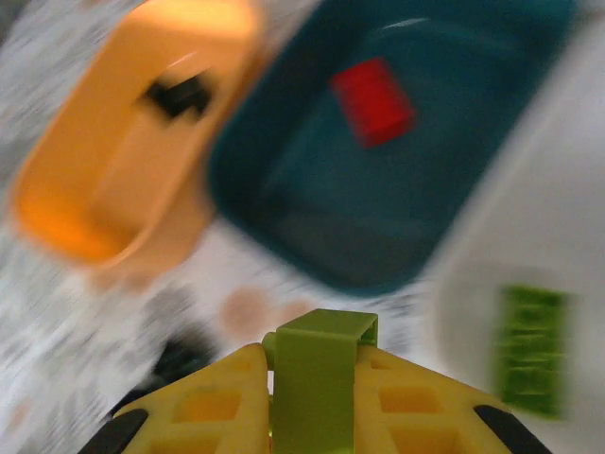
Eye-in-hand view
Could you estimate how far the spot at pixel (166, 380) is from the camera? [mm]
248 millimeters.
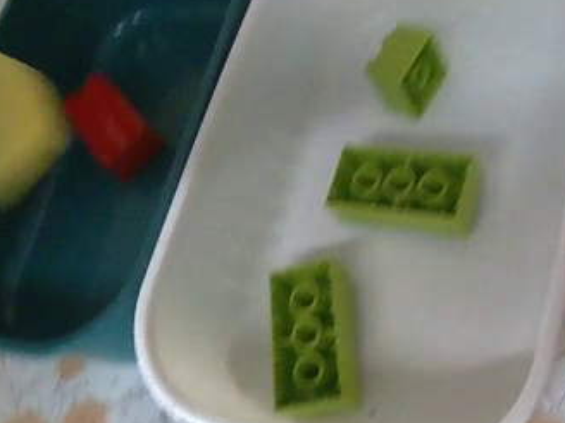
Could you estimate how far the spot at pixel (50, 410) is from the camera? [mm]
359 millimeters.
